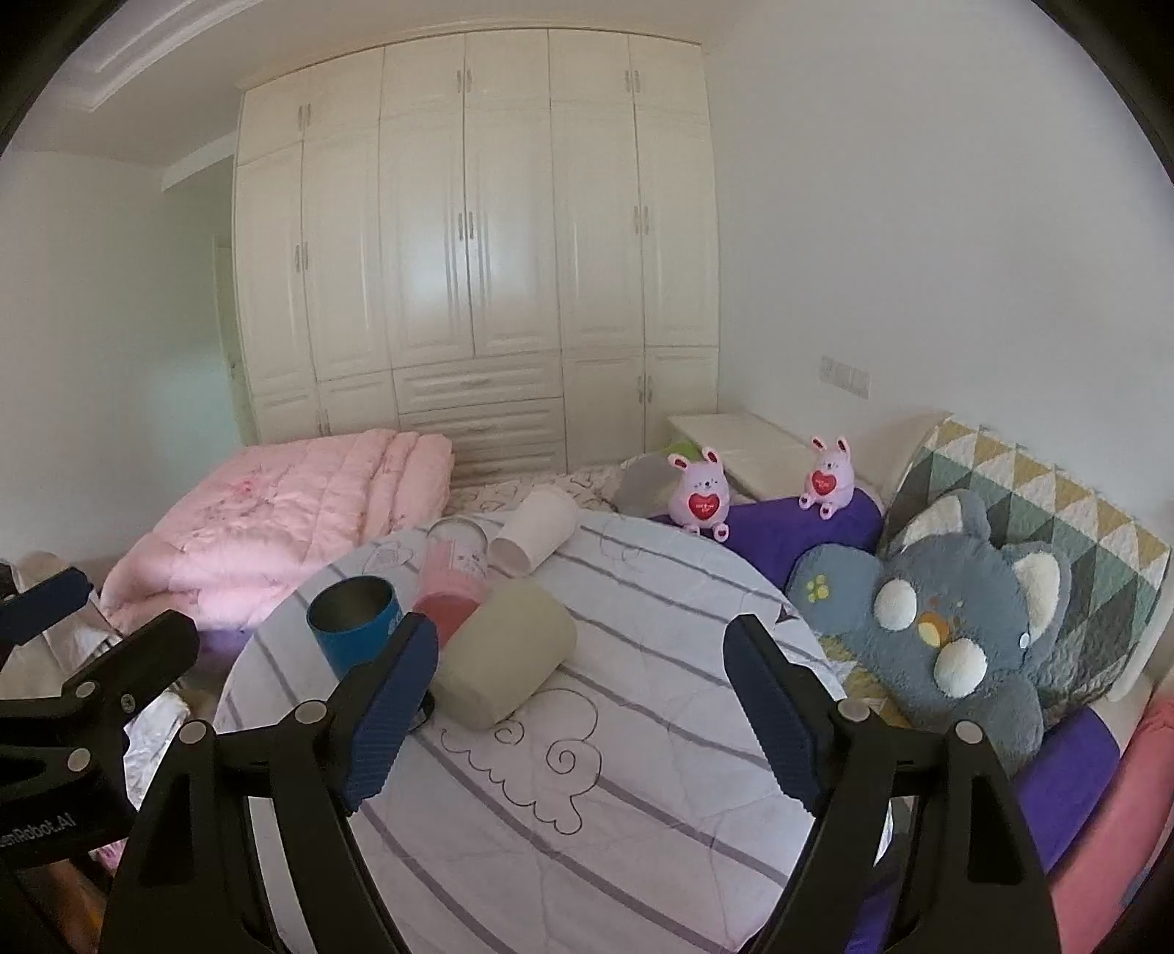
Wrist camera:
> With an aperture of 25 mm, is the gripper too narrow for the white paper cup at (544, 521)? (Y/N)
Y
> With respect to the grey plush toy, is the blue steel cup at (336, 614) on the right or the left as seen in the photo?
left
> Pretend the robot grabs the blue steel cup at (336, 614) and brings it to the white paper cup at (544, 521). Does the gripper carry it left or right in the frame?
right
